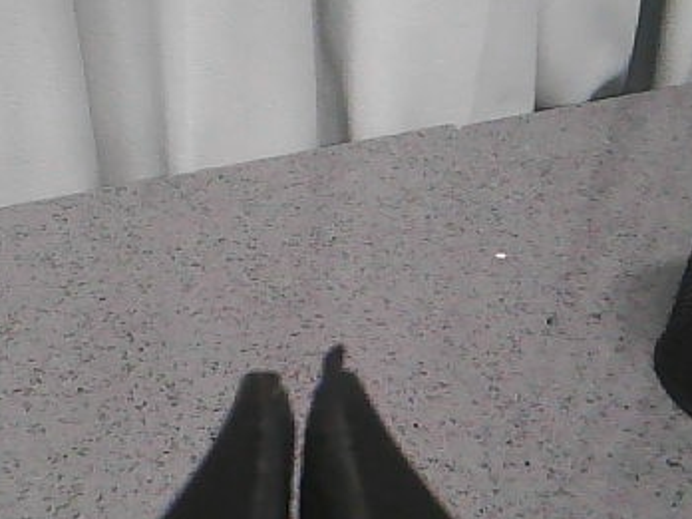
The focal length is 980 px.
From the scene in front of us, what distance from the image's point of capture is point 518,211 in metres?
0.546

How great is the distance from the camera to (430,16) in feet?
1.828

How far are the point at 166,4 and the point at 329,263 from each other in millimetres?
158

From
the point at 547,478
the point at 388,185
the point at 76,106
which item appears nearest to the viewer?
the point at 547,478

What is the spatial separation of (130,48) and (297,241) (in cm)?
13.9

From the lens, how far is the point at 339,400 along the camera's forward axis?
4.08 inches

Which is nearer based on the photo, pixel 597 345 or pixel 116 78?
pixel 597 345

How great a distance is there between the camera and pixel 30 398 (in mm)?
411

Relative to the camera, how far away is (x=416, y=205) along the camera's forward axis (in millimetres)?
544

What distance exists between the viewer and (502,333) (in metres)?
0.466

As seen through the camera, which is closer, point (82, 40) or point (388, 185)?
point (82, 40)

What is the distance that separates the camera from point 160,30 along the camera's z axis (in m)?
0.508

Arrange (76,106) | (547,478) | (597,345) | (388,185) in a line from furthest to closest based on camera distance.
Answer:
(388,185) > (76,106) > (597,345) > (547,478)

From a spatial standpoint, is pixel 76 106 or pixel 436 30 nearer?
pixel 76 106

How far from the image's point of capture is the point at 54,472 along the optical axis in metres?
0.384

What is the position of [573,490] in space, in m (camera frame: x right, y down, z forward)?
(0.088, 0.089, 0.398)

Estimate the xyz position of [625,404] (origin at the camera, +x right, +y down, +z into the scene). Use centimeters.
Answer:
(11.9, 6.1, 43.6)

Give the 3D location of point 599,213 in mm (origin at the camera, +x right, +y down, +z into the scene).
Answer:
(140, -26, 549)

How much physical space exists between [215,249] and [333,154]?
115mm

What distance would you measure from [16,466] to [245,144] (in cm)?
24.0

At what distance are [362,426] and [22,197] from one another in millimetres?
454

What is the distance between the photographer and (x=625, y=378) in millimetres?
448

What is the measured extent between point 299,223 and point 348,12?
0.128 m
